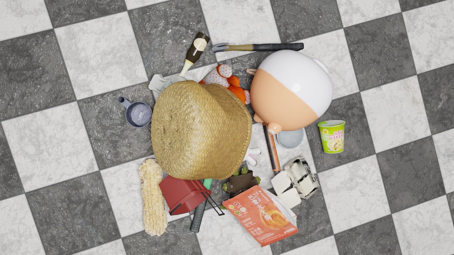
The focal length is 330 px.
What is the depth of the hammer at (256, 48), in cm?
113.9
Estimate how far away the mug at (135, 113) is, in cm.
108.1
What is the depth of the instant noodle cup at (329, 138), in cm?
119.3
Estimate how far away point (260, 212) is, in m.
1.061
